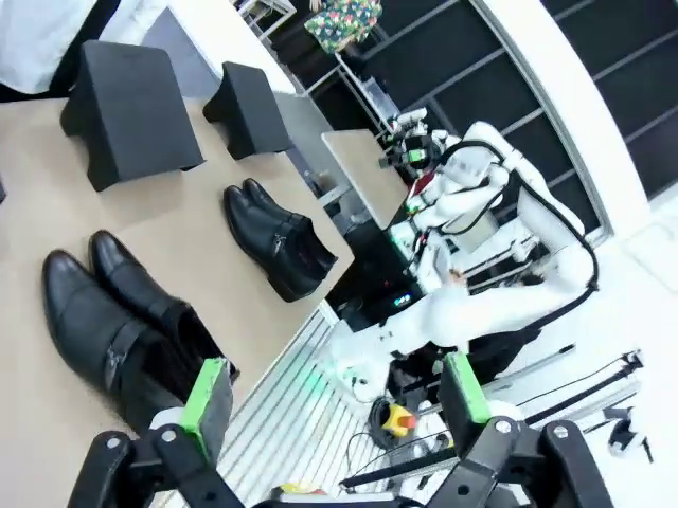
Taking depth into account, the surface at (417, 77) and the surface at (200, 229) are 408.6cm apart.
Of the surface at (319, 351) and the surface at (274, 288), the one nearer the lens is the surface at (274, 288).
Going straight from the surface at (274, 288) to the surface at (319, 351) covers 31.7cm.
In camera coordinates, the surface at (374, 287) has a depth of 213.0cm.
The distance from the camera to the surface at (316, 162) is 381.5cm.
